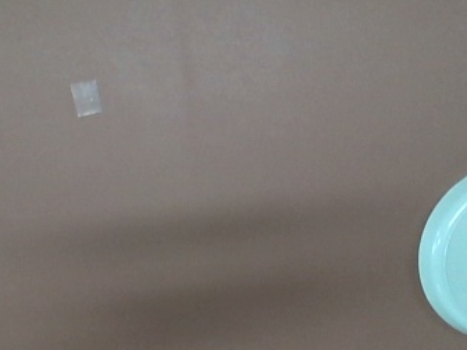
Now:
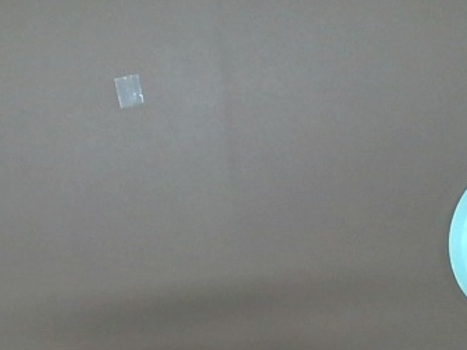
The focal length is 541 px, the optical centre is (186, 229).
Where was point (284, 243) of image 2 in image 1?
[248, 256]
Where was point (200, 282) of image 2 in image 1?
[163, 294]
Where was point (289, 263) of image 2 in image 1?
[253, 276]
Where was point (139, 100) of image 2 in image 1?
[97, 108]
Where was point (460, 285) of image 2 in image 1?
[427, 299]
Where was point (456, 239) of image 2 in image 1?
[424, 254]
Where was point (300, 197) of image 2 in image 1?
[266, 210]
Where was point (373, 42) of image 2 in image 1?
[345, 46]
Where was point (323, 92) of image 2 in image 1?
[291, 100]
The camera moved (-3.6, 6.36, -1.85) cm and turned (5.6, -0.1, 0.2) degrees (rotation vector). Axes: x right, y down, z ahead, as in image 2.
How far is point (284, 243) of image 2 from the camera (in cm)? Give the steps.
Match in image 1: (248, 256)
Lens distortion: small
Corrected for the turn = (248, 256) rotated by (-5.6, 0.1, -0.2) degrees = (250, 309)
Parallax in y = 309 - 243 = 66 px
Pixels from centre = 309 - 229 = 80 px
Depth = (focal length × move down - pixels from centre × move ahead) / parallax = (541 × 6.36 - 80 × (-1.85)) / 66 = (3440.76 - (-148)) / 66 = 3588.76 / 66 = 54.4 cm
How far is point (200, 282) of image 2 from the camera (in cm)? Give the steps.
Match in image 1: (163, 294)
Lens distortion: small
Corrected for the turn = (163, 294) rotated by (-5.6, 0.1, -0.2) degrees = (164, 349)
Parallax in y = 349 - 282 = 67 px
Pixels from centre = 349 - 229 = 120 px
Depth = (focal length × move down - pixels from centre × move ahead) / parallax = (541 × 6.36 - 120 × (-1.85)) / 67 = (3440.76 - (-222)) / 67 = 3662.76 / 67 = 54.7 cm
